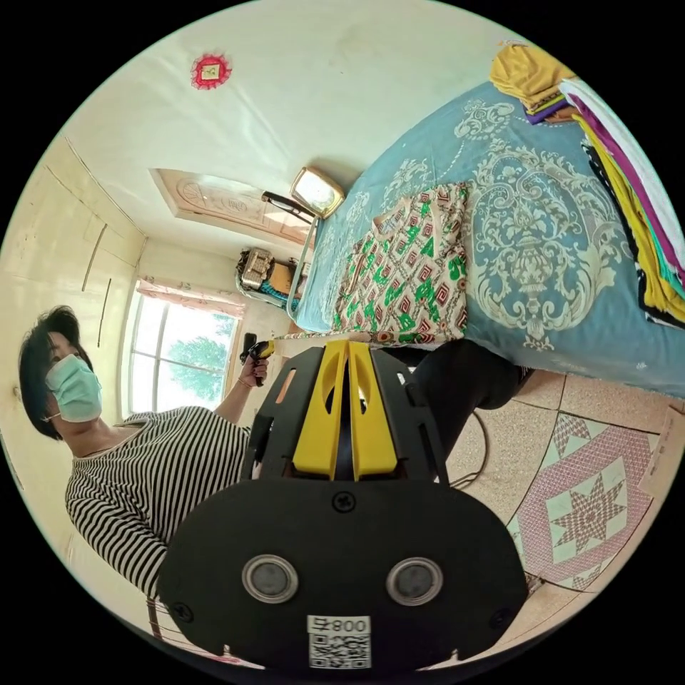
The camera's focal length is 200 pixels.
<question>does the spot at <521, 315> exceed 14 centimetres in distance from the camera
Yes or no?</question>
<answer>Yes.</answer>
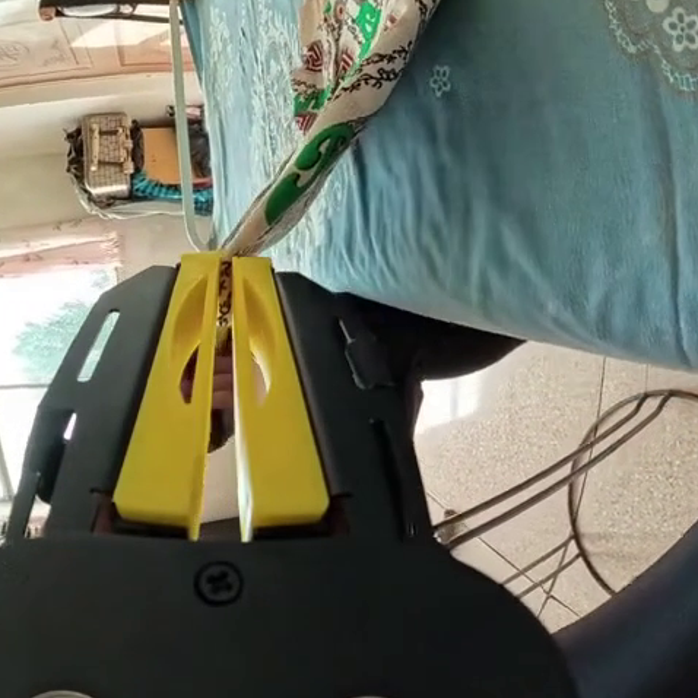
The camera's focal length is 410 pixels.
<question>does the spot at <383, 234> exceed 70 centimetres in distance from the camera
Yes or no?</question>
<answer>No.</answer>
